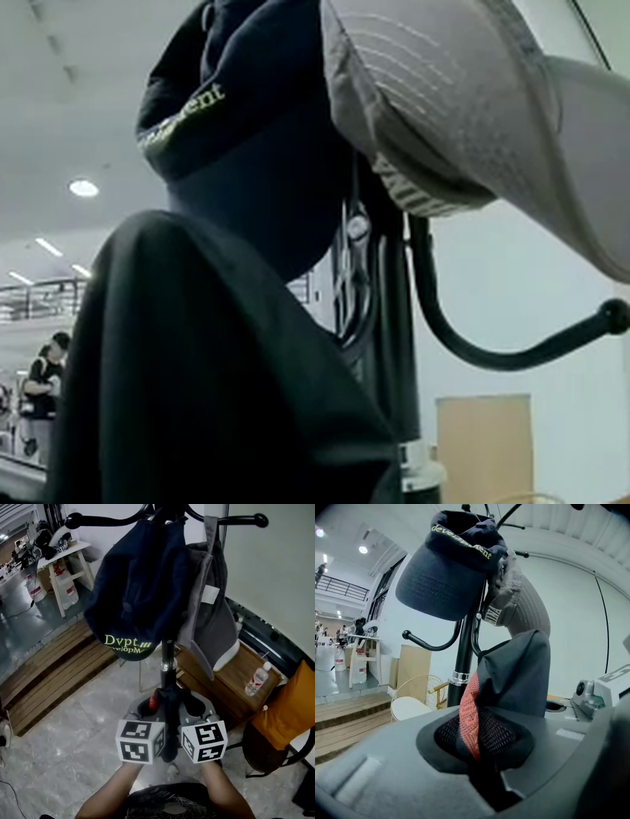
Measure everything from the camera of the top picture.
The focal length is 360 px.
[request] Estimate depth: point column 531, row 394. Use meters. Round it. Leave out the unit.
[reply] 0.84
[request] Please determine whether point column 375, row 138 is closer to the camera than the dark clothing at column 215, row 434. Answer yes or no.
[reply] No
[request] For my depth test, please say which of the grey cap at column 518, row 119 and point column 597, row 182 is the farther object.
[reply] point column 597, row 182
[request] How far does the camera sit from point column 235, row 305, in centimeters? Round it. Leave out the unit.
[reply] 10
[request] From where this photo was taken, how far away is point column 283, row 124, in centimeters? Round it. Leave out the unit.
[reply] 20
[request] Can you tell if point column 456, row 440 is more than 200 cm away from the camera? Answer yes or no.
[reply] No
